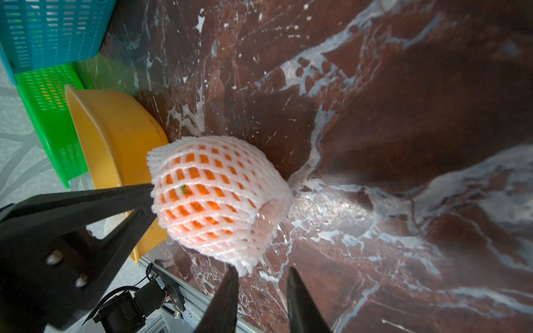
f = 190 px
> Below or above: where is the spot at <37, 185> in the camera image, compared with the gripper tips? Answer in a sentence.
The spot at <37, 185> appears above the gripper tips in the camera image.
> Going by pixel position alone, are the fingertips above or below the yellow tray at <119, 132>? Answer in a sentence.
In the photo, the fingertips are below the yellow tray at <119, 132>.
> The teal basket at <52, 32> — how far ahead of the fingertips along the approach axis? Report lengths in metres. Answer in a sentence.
For the fingertips to be even with the teal basket at <52, 32>, the arm must advance 0.188m.
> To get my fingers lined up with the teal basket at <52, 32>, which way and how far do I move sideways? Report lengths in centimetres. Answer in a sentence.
The left/right gap between the gripper fingers and the teal basket at <52, 32> measures 23.7cm to the left.
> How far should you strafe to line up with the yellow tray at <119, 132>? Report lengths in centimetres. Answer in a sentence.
The left-right offset of the yellow tray at <119, 132> with respect to the end effector is 14.7cm to the left.
